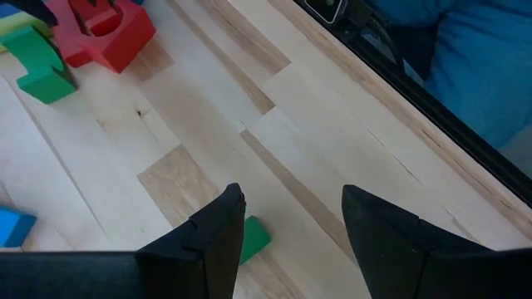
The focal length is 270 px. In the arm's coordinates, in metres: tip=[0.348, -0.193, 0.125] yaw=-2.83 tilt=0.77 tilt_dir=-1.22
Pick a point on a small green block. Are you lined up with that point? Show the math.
Small green block: at (251, 239)
Spot straight below the gripper: (287, 235)
Offset right in the image ≈ -0.028 m
Offset up in the image ≈ -0.005 m
Image right, in the arm's axes = (cos(yaw), sin(yaw)) = (cos(-2.83), sin(-2.83)) = (-0.952, -0.307)
Image up, in the arm's axes = (-sin(yaw), cos(yaw)) = (0.307, -0.952)
Move = offset right × image right + offset up × image up = -0.028 × (-0.952, -0.307) + (-0.005) × (0.307, -0.952) = (0.025, 0.013) m
Goal = tip + move = (0.348, -0.193) + (0.025, 0.013) = (0.373, -0.180) m
Distance to move = √(0.025² + 0.013²) = 0.028 m
Lined up (within 0.02 m)? 0.028 ≥ 0.02, so no
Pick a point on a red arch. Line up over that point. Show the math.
Red arch: at (109, 29)
Spot straight below the gripper: (287, 235)
Offset right in the image ≈ -0.171 m
Offset up in the image ≈ 0.191 m
Image right, in the arm's axes = (cos(yaw), sin(yaw)) = (cos(-2.83), sin(-2.83)) = (-0.952, -0.307)
Image up, in the arm's axes = (-sin(yaw), cos(yaw)) = (0.307, -0.952)
Move = offset right × image right + offset up × image up = -0.171 × (-0.952, -0.307) + 0.191 × (0.307, -0.952) = (0.221, -0.129) m
Goal = tip + move = (0.348, -0.193) + (0.221, -0.129) = (0.569, -0.322) m
Distance to move = √(0.221² + (-0.129)²) = 0.256 m
Lined up before the move (within 0.02 m)? 0.256 ≥ 0.02, so no
